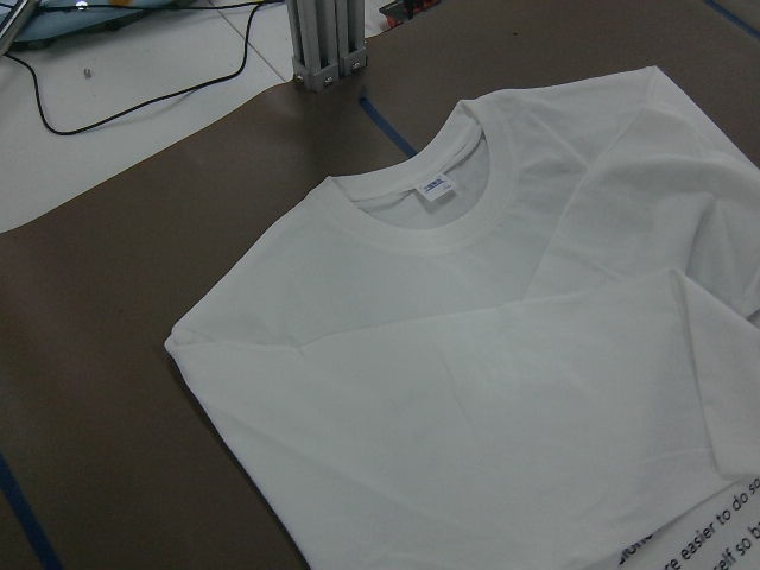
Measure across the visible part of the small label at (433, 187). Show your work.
Actual size: about 2.9 cm
Opposite edges: (421, 194), (450, 179)
Size in pixels = sqrt((450 - 421)^2 + (194 - 179)^2) = 33 px
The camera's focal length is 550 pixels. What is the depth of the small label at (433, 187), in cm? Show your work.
Distance = focal length * actual size / size in pixels = 550 * 2.9 / 33 = 48.3 cm
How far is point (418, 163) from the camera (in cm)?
48.9
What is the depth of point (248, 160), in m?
0.48
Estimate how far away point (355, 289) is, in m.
0.43
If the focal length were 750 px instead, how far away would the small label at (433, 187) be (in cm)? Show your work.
Distance = focal length * actual size / size in pixels = 750 * 2.9 / 33 = 65.9 cm
